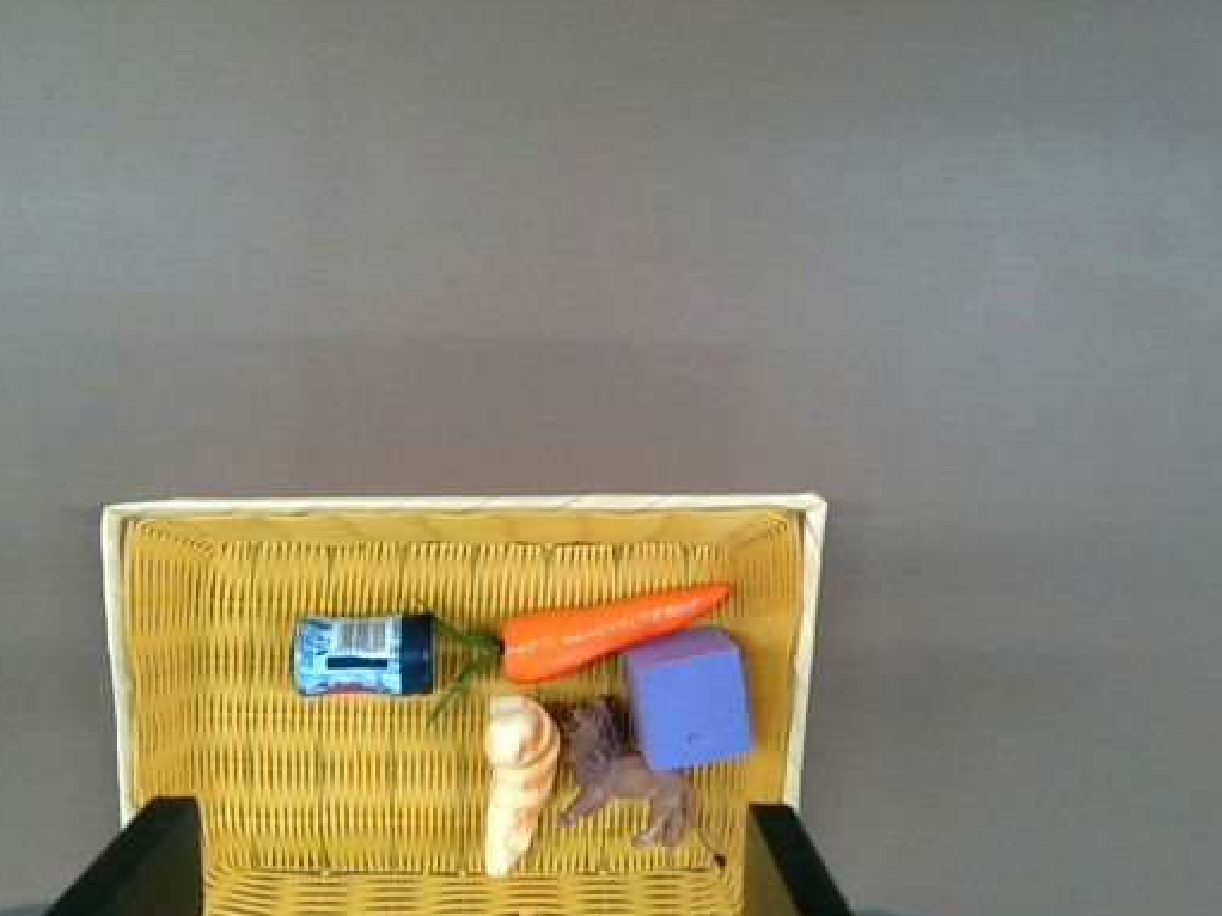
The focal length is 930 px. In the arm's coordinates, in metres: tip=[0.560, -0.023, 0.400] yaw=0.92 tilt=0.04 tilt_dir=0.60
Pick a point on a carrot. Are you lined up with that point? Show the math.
Carrot: pixel (541, 644)
Where the gripper would land: (491, 515)
Gap right in the picture ≈ 0.027 m
Gap up in the picture ≈ -0.080 m
Picture right, in the arm's axes = (cos(yaw), sin(yaw)) = (cos(0.92), sin(0.92)) = (0.606, 0.796)
Picture up, in the arm's axes = (-sin(yaw), cos(yaw)) = (-0.796, 0.606)
Move = gap right * picture right + gap up * picture up = 0.027 * (0.606, 0.796) + (-0.080) * (-0.796, 0.606) = (0.080, -0.027) m
New position = tip + move = (0.560, -0.023) + (0.080, -0.027) = (0.640, -0.050) m
Length of the move = sqrt(0.080^2 + (-0.027)^2) = 0.084 m
Lined up (within 0.02 m)? 0.084 >= 0.02, so no
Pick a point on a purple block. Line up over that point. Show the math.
Purple block: pixel (685, 675)
Where the gripper would land: (491, 515)
Gap right in the picture ≈ 0.105 m
Gap up in the picture ≈ -0.091 m
Picture right, in the arm's axes = (cos(yaw), sin(yaw)) = (cos(0.92), sin(0.92)) = (0.606, 0.796)
Picture up, in the arm's axes = (-sin(yaw), cos(yaw)) = (-0.796, 0.606)
Move = gap right * picture right + gap up * picture up = 0.105 * (0.606, 0.796) + (-0.091) * (-0.796, 0.606) = (0.136, 0.028) m
New position = tip + move = (0.560, -0.023) + (0.136, 0.028) = (0.696, 0.005) m
Length of the move = sqrt(0.136^2 + 0.028^2) = 0.139 m
Lined up already (within 0.02 m)? 0.139 >= 0.02, so no
